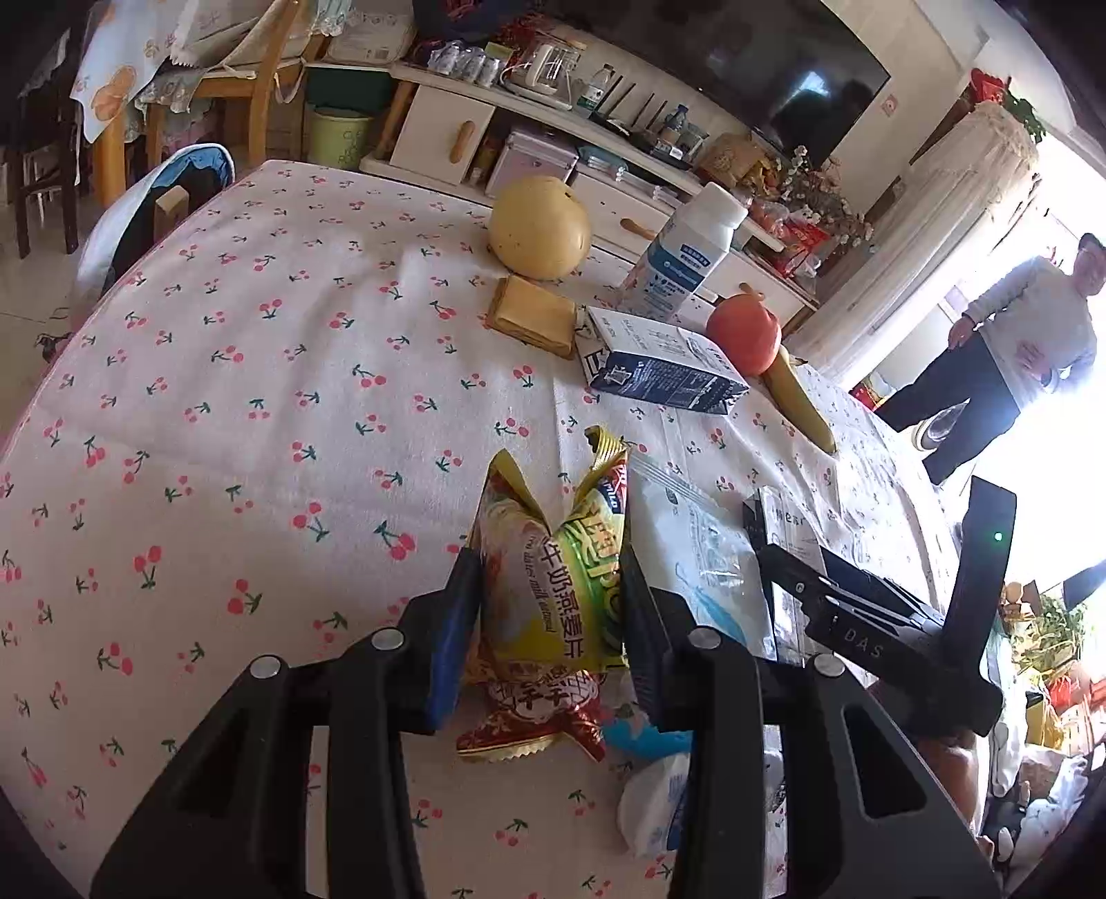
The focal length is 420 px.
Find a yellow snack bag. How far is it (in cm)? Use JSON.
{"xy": [551, 588], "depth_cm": 10.0}
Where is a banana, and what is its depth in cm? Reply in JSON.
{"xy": [781, 382], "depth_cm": 37.6}
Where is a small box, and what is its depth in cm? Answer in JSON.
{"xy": [631, 357], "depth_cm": 24.6}
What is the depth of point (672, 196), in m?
1.187
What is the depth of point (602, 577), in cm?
10.5
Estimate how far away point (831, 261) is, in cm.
142.2
